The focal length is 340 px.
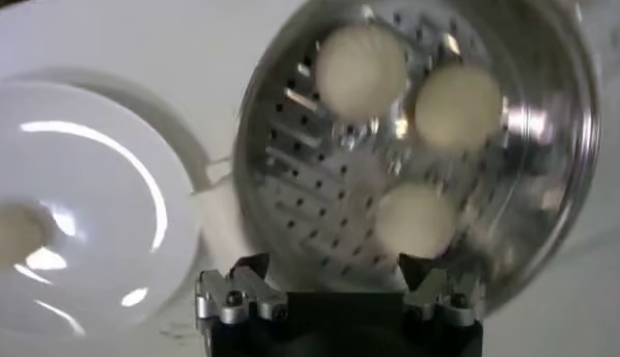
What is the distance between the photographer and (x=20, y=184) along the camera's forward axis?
409mm

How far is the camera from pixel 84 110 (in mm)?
394

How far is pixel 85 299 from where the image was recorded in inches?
17.98

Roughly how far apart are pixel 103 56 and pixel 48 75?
0.207ft

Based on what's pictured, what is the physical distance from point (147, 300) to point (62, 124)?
0.249 meters

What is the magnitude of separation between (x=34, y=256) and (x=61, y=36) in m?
0.268

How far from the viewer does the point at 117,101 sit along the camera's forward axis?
408 mm

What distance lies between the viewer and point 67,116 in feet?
1.301

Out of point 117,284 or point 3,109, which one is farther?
point 117,284

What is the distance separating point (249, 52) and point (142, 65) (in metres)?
0.126

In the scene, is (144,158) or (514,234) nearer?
(514,234)

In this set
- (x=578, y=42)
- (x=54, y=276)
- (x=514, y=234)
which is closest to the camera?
(x=578, y=42)

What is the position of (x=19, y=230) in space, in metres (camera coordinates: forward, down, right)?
(0.412, 0.062, -0.347)

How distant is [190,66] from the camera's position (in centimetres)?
41.3

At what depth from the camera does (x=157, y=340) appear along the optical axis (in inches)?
19.28

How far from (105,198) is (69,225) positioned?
5.6cm

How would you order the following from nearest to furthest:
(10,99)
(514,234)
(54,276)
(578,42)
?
(578,42) → (514,234) → (10,99) → (54,276)

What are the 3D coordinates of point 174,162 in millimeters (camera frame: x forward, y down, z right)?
(424, -20, -167)

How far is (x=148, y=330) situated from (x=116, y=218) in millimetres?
171

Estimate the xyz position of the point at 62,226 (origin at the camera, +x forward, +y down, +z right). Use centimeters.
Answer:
(42.9, 6.0, -30.9)

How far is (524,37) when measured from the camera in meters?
0.282

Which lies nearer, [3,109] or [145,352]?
[3,109]

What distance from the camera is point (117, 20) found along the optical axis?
38.9 centimetres
